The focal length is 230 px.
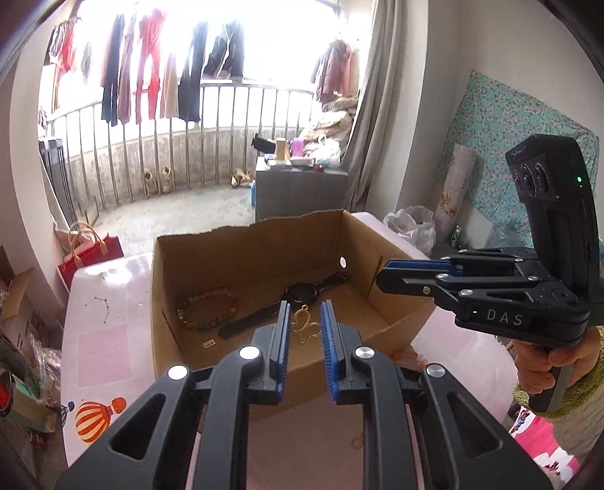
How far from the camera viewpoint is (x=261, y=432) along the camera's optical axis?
17.8 cm

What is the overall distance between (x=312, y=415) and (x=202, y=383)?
18.9cm

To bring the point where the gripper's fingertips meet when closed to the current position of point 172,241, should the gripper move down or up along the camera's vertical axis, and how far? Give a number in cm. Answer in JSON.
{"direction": "up", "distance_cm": 5.1}

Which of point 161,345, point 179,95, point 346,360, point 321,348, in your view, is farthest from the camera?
point 179,95

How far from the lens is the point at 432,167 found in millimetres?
1530

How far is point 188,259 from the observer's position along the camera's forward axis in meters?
0.28

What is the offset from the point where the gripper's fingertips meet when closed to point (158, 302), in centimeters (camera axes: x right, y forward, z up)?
(-13.3, 5.2, -1.0)

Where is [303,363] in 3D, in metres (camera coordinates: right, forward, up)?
(0.002, 0.255, -0.130)

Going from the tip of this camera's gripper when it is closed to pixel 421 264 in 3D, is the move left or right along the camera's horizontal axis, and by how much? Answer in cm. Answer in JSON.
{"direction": "right", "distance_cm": 9.0}

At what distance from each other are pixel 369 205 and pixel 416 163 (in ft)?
1.63

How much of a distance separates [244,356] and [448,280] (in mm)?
126

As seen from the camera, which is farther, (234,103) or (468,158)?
(234,103)

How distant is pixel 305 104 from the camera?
207.9 cm

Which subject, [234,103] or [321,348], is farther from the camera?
[234,103]

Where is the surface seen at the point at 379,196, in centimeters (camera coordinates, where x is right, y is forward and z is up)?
(57.1, 160.3, 42.1)

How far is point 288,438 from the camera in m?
0.18

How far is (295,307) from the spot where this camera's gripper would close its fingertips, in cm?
19.7

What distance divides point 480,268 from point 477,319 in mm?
53

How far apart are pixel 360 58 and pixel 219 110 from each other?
1.35 meters

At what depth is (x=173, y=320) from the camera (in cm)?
23.6

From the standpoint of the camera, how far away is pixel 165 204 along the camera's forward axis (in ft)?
5.35

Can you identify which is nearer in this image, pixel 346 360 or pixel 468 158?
pixel 346 360

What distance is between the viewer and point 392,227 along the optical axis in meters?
1.43

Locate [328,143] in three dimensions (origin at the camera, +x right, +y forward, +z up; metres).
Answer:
(0.174, 1.395, 0.728)

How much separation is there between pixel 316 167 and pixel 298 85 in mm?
1259

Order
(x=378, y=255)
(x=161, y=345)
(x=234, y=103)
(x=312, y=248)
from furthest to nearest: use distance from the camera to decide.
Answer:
(x=234, y=103)
(x=312, y=248)
(x=378, y=255)
(x=161, y=345)

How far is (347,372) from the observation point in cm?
7.5
